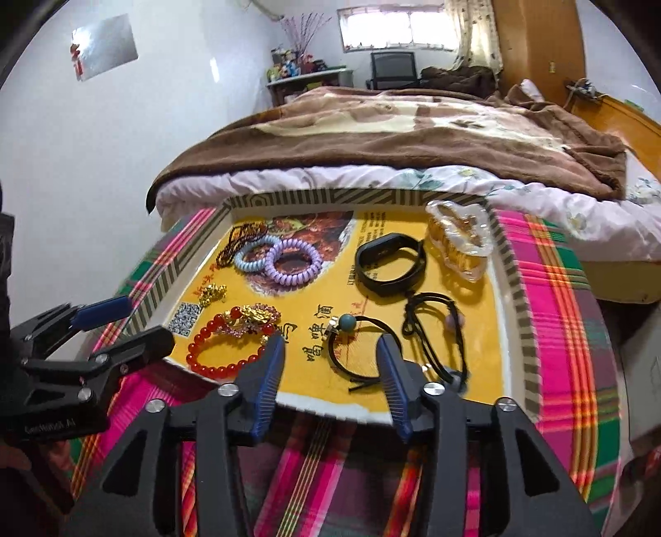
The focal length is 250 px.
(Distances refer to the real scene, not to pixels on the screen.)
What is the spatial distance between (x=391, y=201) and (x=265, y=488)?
289 mm

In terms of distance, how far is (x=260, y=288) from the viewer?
0.758ft

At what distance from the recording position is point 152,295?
214mm

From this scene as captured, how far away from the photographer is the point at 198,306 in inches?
9.11

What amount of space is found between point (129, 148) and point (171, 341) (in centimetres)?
143.4

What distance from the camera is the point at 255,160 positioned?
0.578 metres

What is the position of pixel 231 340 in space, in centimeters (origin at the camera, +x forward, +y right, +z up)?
(19.6, -8.1, -5.3)

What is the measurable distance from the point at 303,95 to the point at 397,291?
165.7 centimetres

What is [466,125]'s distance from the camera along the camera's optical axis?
70.4 centimetres

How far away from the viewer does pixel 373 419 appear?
0.457ft

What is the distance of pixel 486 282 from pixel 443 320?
0.061m

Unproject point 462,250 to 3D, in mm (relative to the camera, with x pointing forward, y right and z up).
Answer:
(177, 104, 21)

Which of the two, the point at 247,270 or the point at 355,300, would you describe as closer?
the point at 355,300

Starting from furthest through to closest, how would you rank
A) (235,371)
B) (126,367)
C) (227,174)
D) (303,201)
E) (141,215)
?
(141,215) > (227,174) > (303,201) > (235,371) > (126,367)

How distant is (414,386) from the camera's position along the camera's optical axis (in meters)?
0.080

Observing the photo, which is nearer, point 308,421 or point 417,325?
point 308,421

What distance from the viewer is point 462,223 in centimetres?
20.6

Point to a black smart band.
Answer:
[390, 264]

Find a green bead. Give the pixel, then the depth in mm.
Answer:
(347, 323), 178 mm
